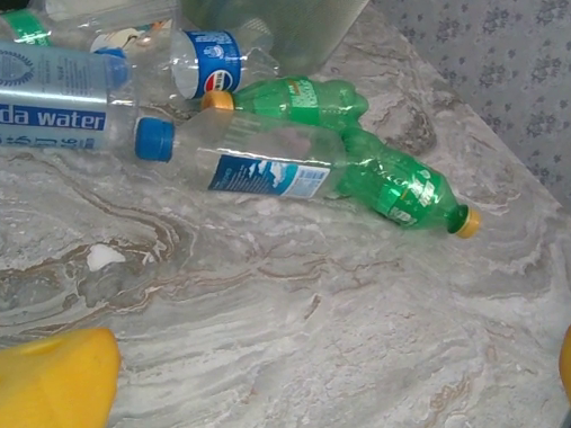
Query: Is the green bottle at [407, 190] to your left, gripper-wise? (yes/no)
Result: No.
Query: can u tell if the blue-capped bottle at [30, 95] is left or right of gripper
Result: Pretty sure it's left.
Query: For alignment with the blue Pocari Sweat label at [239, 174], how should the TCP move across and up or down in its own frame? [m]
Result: It's 0.072 m left and 0.063 m down in the gripper's frame.
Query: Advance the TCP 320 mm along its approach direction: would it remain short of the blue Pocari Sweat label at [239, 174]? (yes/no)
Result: No.
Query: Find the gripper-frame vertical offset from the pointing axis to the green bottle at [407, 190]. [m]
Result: The up/down move of the end effector in its own frame that lines it up with the green bottle at [407, 190] is 0.102 m down.
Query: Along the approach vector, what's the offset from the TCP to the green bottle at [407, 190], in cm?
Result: The green bottle at [407, 190]: 28.5 cm.
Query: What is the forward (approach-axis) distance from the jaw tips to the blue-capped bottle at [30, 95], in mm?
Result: 191 mm from the fingertips.
